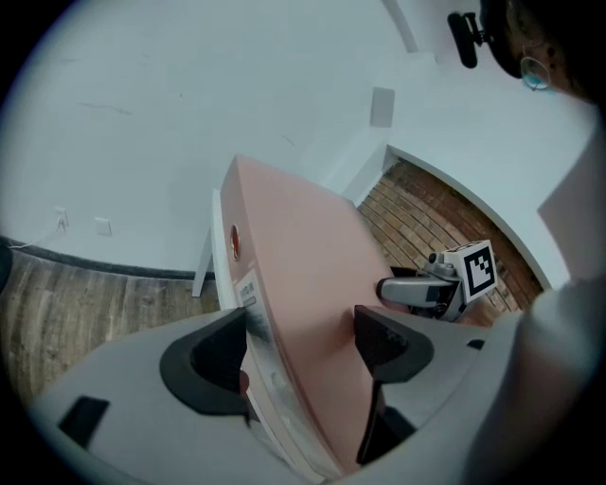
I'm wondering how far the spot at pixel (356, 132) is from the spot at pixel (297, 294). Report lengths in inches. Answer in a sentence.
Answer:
Measured in 3D, the distance from the spot at pixel (297, 294) to the spot at pixel (356, 132) is 38.4 inches.
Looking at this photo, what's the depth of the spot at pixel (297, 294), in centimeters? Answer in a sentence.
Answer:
Looking through the camera, the spot at pixel (297, 294) is about 7.7 centimeters away.
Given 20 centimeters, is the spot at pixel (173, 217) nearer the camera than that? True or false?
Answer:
false
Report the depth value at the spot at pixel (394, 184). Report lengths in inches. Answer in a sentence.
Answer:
Measured from the camera, the spot at pixel (394, 184) is 30.4 inches away.
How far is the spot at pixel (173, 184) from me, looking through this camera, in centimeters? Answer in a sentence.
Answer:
The spot at pixel (173, 184) lies at roughly 46.4 centimeters from the camera.
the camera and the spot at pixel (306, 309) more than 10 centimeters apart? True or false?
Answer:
false
